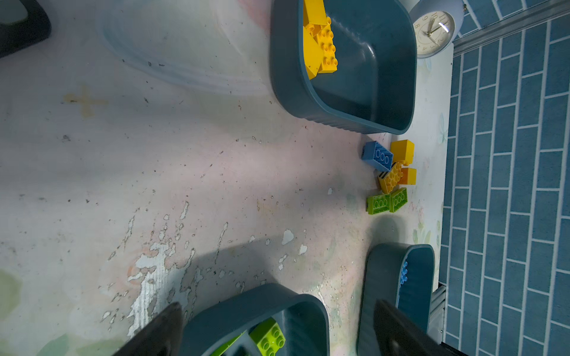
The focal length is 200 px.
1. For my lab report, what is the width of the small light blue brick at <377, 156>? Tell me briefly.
Best guess: 4.3 centimetres.
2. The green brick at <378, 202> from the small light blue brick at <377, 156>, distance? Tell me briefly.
It's about 8.5 centimetres.
